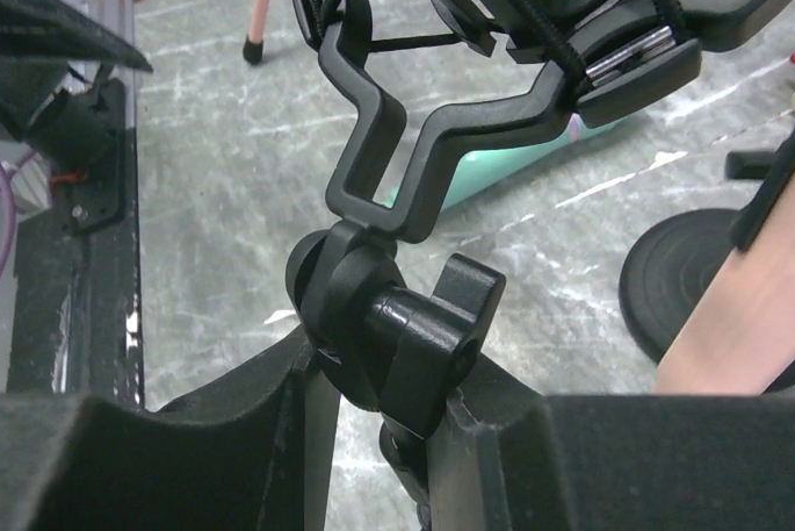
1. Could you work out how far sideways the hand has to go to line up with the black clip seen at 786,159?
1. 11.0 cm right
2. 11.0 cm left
1
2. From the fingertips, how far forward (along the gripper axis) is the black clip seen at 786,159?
2.4 cm.
